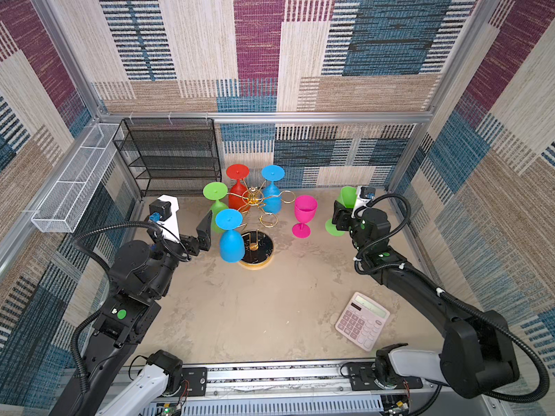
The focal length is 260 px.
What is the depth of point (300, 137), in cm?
106.2
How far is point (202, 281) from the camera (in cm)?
95.0
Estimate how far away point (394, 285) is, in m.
0.584
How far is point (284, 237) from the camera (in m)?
1.066
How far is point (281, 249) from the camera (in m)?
1.030
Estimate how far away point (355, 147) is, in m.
1.109
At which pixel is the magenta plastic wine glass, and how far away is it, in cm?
(305, 207), 95.6 cm
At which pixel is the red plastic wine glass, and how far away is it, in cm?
(238, 197), 79.7 cm
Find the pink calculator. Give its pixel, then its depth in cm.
(361, 313), 84.5 cm
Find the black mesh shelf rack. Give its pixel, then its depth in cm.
(152, 150), 109.0 cm
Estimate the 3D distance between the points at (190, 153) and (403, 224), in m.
0.845
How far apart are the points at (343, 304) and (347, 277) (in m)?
0.105
